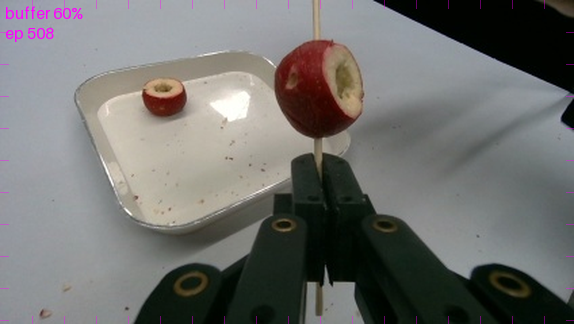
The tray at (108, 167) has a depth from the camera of 156 mm.
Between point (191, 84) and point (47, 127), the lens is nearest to point (47, 127).
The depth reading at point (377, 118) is 260 mm.
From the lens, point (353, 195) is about 80 mm away.
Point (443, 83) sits 327 mm from the camera.
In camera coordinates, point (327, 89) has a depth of 82 mm.
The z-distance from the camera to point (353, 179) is 88 mm.
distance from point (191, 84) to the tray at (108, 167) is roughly 116 mm
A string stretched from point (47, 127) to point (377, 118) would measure 249 mm.
